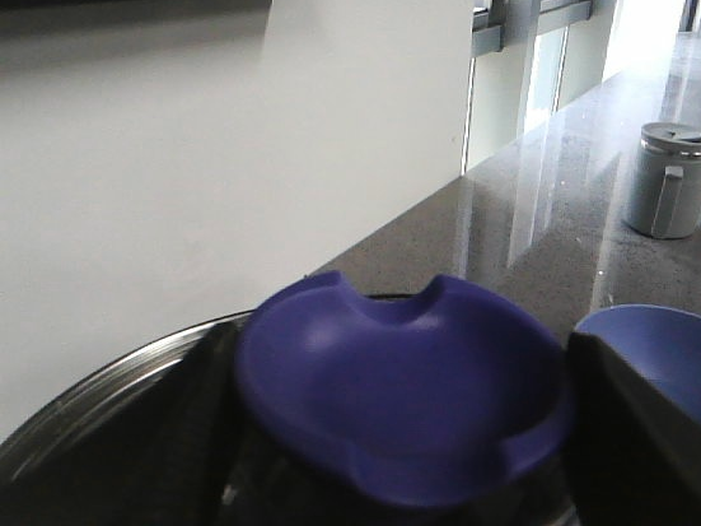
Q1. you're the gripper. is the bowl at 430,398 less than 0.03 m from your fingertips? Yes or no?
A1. yes

